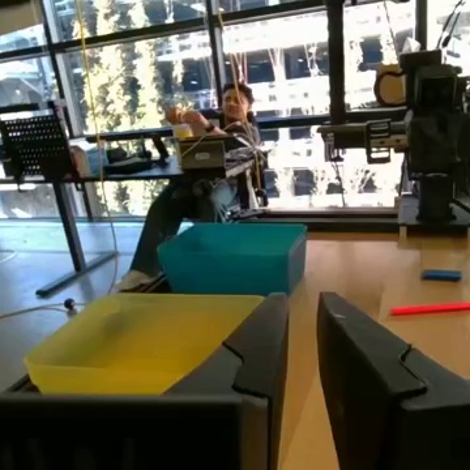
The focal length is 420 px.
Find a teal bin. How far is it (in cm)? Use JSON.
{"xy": [226, 259], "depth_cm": 55.8}
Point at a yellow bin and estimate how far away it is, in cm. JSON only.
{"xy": [139, 338], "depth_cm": 45.3}
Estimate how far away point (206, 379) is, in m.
0.063
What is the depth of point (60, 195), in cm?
292.8
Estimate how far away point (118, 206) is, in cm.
385.2
